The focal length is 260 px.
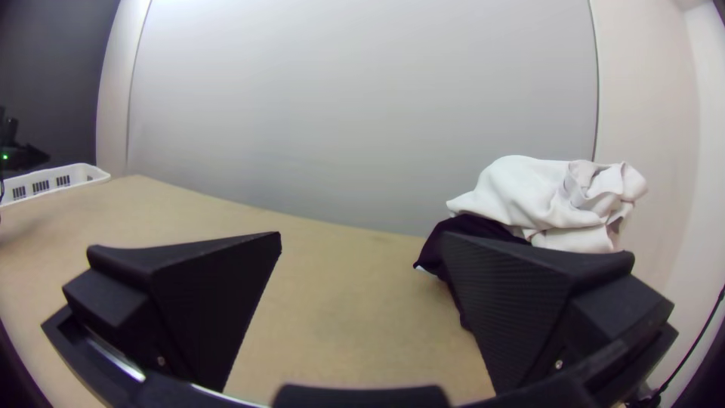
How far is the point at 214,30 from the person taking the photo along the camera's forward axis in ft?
2.308

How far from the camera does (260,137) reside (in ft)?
2.360

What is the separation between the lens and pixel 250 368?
0.172m

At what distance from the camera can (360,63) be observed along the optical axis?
2.095 ft

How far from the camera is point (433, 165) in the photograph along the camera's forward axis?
2.117 feet

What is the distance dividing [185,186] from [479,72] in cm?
103.4

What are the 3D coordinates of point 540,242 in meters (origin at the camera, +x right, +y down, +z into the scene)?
(0.182, 0.072, 0.215)

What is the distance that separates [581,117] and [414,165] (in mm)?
538

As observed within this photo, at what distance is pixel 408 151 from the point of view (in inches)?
25.66

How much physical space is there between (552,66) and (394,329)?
747 millimetres

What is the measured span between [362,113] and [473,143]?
11.66 inches

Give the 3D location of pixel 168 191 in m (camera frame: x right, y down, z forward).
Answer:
(-0.568, 0.053, 0.598)

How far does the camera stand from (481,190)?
12.38 inches

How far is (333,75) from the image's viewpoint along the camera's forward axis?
2.152 ft

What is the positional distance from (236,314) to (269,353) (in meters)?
0.194

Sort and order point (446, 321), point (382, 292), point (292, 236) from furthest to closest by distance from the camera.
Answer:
point (292, 236), point (382, 292), point (446, 321)

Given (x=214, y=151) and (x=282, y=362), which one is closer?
(x=282, y=362)

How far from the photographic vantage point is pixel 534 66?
55.3 centimetres

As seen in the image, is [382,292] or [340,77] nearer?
[382,292]

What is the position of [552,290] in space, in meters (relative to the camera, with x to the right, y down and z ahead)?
(0.043, 0.026, 0.042)

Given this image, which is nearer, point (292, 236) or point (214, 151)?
point (292, 236)

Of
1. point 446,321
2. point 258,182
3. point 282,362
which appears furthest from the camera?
point 258,182

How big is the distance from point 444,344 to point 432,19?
0.704m
